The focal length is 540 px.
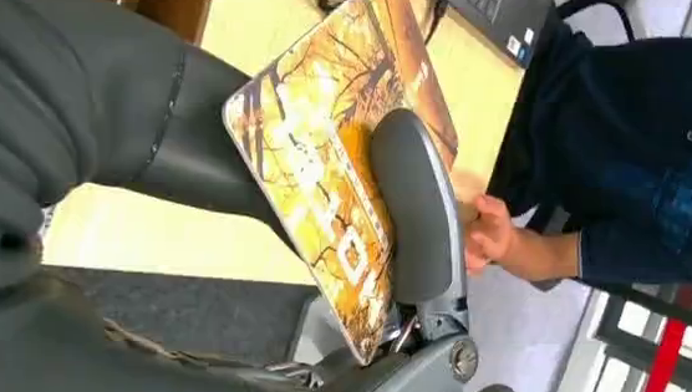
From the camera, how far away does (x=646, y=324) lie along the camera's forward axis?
9.615 feet

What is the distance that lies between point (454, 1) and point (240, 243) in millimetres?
309

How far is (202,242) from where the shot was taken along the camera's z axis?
0.431 meters

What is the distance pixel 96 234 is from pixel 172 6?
0.595ft

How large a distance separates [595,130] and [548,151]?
0.086 metres

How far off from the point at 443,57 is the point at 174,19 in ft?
1.159

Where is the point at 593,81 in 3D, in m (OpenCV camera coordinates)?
(0.384, -0.179, 0.803)

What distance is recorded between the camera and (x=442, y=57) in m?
0.561

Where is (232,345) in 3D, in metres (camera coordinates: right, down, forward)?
(-0.285, 0.382, 1.399)

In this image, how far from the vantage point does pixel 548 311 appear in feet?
8.537

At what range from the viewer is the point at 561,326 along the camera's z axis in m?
2.773

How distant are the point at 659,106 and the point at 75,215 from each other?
2.359ft

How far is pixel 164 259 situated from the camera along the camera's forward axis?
0.415 m

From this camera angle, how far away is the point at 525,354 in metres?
2.529

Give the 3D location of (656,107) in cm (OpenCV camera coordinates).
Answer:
(44.0, -12.6, 71.8)

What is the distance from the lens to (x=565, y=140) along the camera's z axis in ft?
2.679

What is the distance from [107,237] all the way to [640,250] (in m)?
0.685

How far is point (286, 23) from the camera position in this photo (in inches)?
17.02
